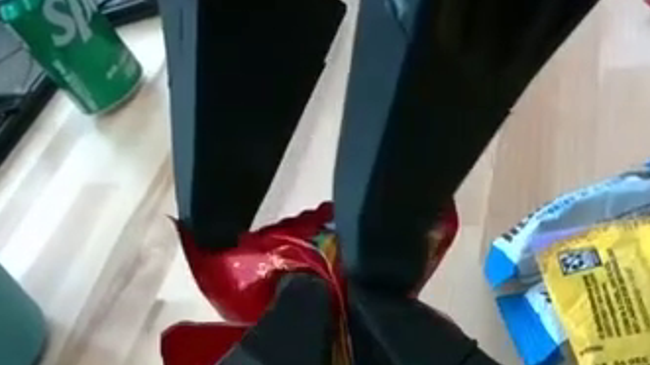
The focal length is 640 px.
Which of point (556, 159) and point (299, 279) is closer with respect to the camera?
point (299, 279)

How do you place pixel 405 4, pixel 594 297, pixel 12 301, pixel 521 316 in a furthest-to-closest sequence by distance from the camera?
pixel 12 301 → pixel 521 316 → pixel 594 297 → pixel 405 4

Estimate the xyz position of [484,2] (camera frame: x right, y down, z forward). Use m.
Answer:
(0.023, -0.026, 0.095)

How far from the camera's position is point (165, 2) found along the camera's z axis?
0.446ft

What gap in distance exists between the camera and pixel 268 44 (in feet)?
0.460

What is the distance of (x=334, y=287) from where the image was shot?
0.320ft

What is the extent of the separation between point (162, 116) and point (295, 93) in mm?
358

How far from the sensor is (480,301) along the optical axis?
261mm

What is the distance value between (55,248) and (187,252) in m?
0.341

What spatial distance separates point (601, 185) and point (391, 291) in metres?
0.177

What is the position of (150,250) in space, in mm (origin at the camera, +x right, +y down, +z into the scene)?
(-106, 41, 377)

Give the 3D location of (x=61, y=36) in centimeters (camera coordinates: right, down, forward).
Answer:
(-20.1, -11.2, 47.1)

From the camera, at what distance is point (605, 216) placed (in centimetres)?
23.6

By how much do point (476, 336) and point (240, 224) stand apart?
0.153 m

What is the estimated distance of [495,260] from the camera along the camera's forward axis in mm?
252

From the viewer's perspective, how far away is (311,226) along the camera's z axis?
0.377 ft

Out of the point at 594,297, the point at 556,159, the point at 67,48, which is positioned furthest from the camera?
the point at 67,48

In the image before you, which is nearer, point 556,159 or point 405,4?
point 405,4

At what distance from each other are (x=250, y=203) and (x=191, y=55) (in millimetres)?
32

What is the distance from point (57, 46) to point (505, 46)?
0.450 metres

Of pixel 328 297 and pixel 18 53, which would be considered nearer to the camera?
pixel 328 297

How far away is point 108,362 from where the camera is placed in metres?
0.328

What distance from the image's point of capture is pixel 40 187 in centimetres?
49.1
